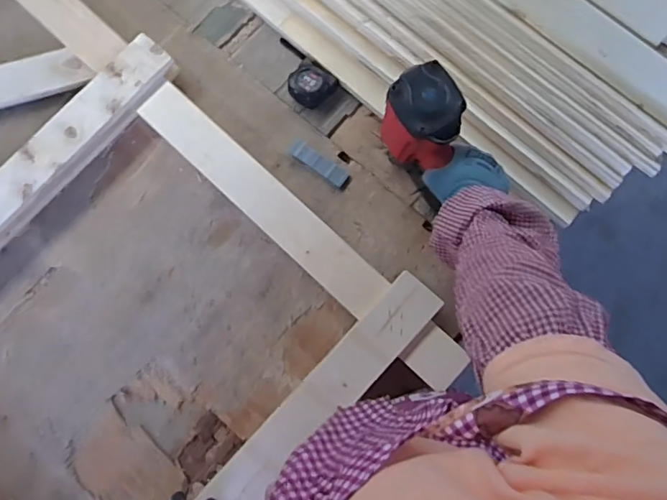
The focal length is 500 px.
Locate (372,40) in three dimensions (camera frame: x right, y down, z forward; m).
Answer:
(0.063, -0.336, 0.806)

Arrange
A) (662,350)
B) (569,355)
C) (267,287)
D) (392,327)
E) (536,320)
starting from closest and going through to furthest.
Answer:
(569,355) < (536,320) < (392,327) < (267,287) < (662,350)

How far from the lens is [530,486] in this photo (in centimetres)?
25.2

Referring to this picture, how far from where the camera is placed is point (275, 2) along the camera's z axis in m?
0.844

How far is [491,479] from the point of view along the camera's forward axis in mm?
269

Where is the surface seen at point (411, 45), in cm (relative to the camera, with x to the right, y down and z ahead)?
(12.5, -32.8, 80.6)

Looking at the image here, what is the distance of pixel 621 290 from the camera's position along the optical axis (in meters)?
1.425

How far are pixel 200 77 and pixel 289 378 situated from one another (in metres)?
0.508

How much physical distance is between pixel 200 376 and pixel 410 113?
1.619 ft

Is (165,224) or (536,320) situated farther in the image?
(165,224)

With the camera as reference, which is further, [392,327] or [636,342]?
[636,342]

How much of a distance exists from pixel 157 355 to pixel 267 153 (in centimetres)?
35.9

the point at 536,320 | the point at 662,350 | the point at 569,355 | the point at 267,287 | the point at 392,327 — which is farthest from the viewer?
the point at 662,350

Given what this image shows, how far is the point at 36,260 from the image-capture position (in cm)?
80.0

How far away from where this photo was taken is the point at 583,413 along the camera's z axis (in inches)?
10.98

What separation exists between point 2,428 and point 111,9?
679 millimetres

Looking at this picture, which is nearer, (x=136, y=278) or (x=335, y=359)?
(x=335, y=359)

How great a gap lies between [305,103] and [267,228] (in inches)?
8.60

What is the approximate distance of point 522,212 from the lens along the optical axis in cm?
52.4

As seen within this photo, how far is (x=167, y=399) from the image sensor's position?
30.00 inches

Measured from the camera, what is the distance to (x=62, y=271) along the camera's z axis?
0.793 metres

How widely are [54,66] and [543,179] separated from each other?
2.569ft

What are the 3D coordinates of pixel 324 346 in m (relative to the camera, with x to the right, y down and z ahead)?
(-0.014, 0.148, 0.772)
